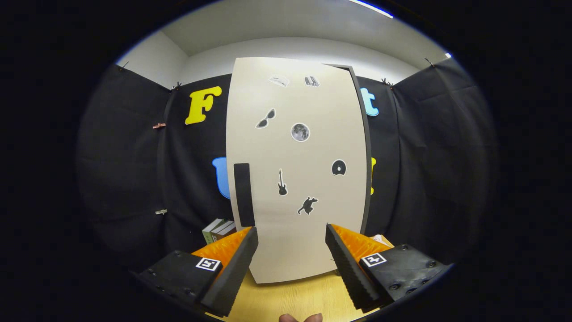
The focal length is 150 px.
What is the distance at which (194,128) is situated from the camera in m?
0.971

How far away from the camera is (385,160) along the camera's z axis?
0.935 meters

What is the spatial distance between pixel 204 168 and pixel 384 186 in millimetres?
1359

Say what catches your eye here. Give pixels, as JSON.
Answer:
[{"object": "guitar", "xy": [281, 184]}, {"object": "cat", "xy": [307, 205]}, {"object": "black disc", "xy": [338, 167]}, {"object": "pale cabinet door", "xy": [308, 243]}, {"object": "tall black handle", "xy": [243, 194]}, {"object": "wooden tabletop", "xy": [290, 299]}]

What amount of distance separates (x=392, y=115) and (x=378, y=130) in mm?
247

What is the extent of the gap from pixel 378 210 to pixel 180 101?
2061 mm

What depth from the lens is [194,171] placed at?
3.186 ft

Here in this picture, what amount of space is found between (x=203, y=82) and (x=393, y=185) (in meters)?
1.955

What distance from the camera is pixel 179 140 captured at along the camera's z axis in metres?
0.970

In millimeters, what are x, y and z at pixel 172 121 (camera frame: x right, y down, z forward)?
(-1092, -480, 972)

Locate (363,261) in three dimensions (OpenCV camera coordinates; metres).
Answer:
(0.047, 0.070, 0.065)

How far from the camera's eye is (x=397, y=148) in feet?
3.024

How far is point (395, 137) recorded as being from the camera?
3.044 ft

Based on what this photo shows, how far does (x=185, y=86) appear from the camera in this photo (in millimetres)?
988

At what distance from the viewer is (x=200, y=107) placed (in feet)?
3.179
